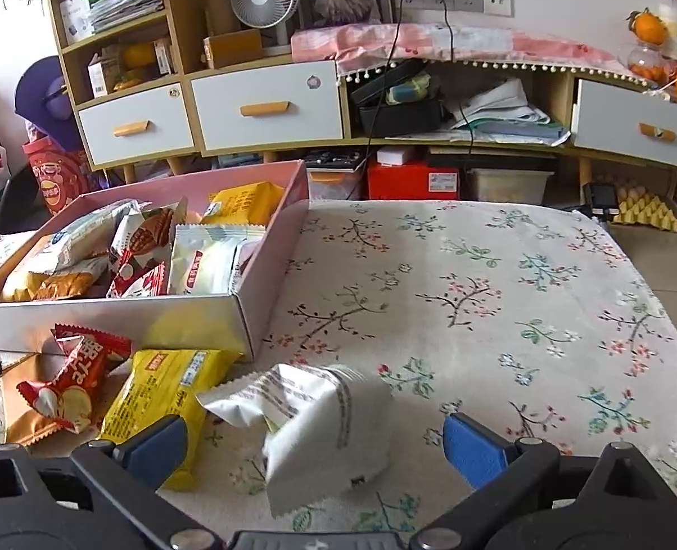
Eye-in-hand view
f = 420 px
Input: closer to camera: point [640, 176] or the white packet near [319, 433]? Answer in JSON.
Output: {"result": "white packet near [319, 433]"}
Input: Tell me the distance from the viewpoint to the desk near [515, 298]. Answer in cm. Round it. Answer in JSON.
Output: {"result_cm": 25}
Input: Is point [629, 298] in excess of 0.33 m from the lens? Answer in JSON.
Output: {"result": false}
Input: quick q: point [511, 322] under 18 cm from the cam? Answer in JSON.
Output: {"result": false}
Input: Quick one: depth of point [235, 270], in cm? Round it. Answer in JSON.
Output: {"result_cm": 24}
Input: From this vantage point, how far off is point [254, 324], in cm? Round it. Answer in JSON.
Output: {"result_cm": 22}
